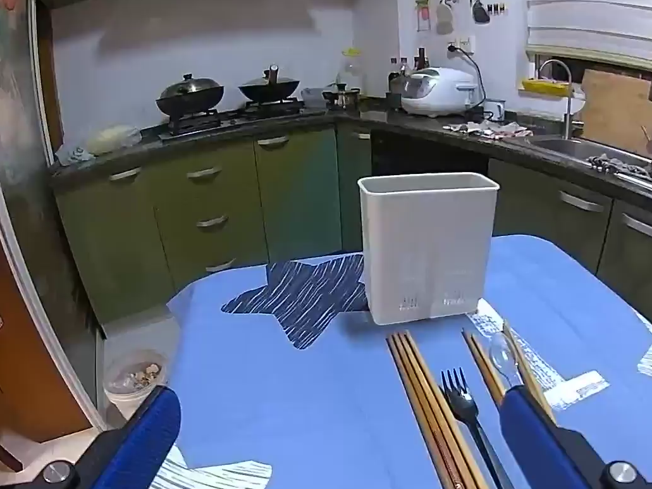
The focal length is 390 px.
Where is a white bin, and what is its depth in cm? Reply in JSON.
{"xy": [425, 226], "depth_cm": 38.4}
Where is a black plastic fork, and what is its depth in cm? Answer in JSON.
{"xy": [454, 383], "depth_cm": 35.9}
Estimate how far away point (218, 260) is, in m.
1.727
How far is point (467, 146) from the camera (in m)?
1.069
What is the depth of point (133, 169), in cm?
134.1
